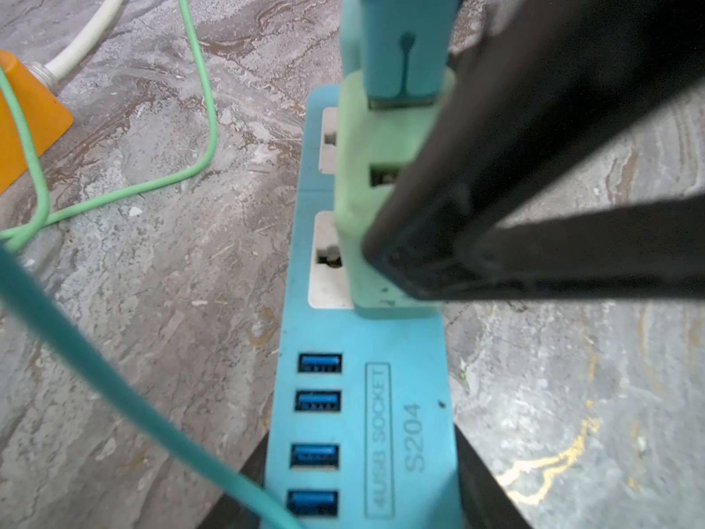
I need to know: is the spot at pixel [108, 224] nearer the camera than the spot at pixel [337, 42] is?
A. Yes
B. No
A.
I need to know: is the spot at pixel [365, 374] nearer the camera than the spot at pixel [40, 74] is?
A. No
B. Yes
B.
I need to know: is the spot at pixel [103, 203] nearer the camera than the spot at pixel [145, 507] is?
A. No
B. Yes
A.
How distant is the spot at pixel [103, 203] from the spot at pixel [337, 42]?
A. 16.0 centimetres
B. 34.7 centimetres
A.
For this image, is the spot at pixel [234, 113] less than 38 centimetres away from the camera?
A. Yes
B. No
A.
